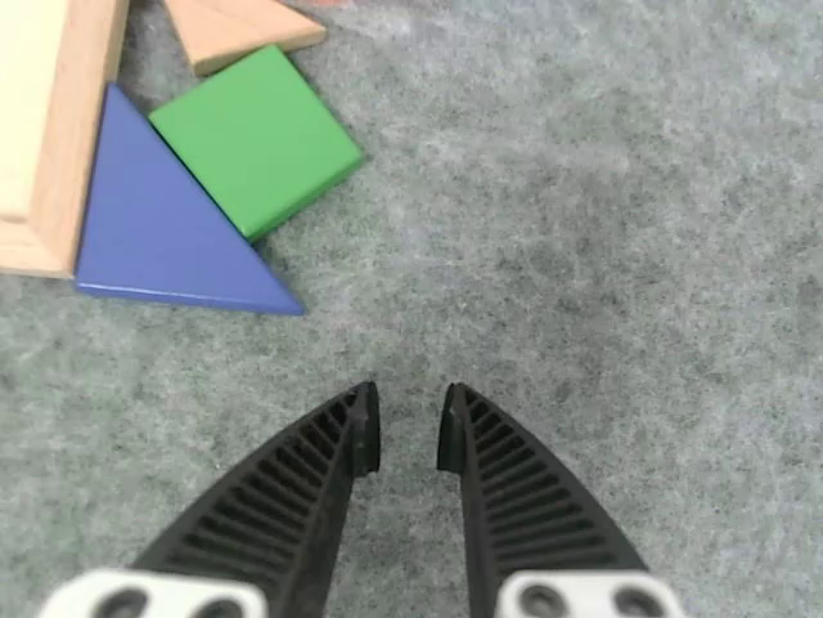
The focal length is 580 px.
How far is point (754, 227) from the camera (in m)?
0.178
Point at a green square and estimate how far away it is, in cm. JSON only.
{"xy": [253, 134], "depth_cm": 13.7}
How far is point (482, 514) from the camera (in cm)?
9.0
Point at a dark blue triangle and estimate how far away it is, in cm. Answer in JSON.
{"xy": [154, 225], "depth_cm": 12.8}
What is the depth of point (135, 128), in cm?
13.0
